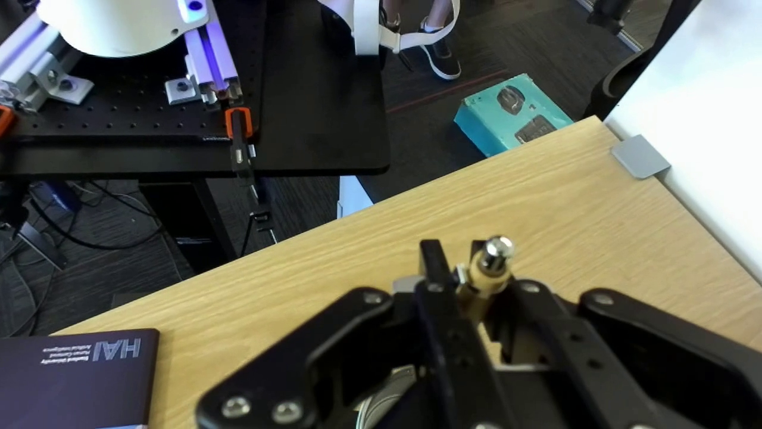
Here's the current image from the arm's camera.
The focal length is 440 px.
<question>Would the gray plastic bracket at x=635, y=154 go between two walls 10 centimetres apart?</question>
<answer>yes</answer>
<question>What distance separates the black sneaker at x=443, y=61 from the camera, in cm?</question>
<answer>approximately 173.6 centimetres</answer>
